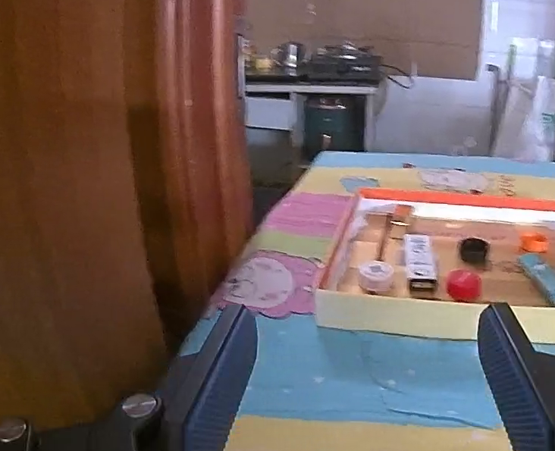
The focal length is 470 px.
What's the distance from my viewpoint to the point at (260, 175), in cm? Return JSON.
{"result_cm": 228.9}
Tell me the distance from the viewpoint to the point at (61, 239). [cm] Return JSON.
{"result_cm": 23.1}
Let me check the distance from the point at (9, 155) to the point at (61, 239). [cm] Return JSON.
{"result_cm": 5.9}
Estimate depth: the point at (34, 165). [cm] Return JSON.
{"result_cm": 20.4}
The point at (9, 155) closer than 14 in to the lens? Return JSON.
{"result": true}
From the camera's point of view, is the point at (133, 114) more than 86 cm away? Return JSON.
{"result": false}
